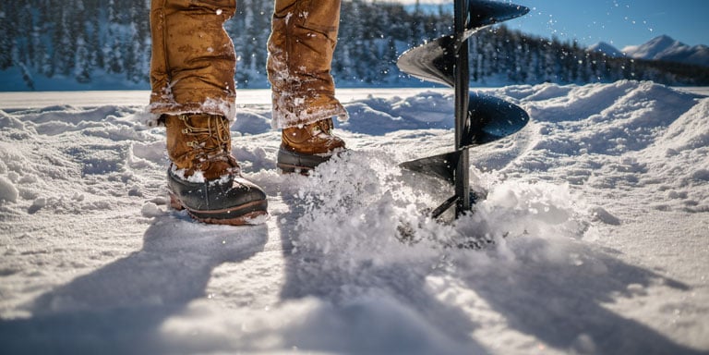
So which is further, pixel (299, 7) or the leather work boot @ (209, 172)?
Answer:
Pixel (299, 7).
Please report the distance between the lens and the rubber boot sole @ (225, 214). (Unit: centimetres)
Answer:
Approximately 105.0 cm.
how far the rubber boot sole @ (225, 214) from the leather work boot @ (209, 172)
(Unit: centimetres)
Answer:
Approximately 12.1 cm.
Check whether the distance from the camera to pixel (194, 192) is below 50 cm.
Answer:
No.
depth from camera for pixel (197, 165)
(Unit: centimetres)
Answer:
Approximately 111.3 cm.
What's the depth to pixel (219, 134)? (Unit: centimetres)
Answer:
Approximately 115.5 cm.
